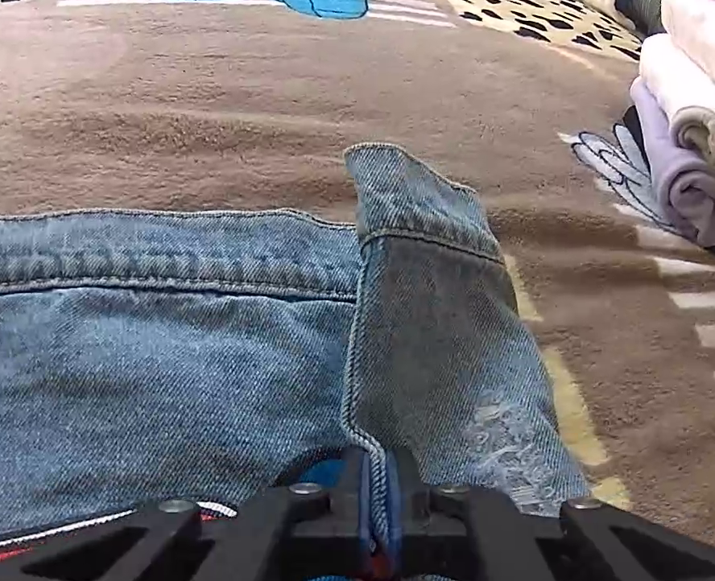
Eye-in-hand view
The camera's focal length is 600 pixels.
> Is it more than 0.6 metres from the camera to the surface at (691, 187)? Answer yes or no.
No.
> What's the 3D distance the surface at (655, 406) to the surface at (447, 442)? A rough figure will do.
0.09 metres.
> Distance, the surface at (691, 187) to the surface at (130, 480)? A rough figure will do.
0.29 metres.
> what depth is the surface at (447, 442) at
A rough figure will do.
0.15 metres.
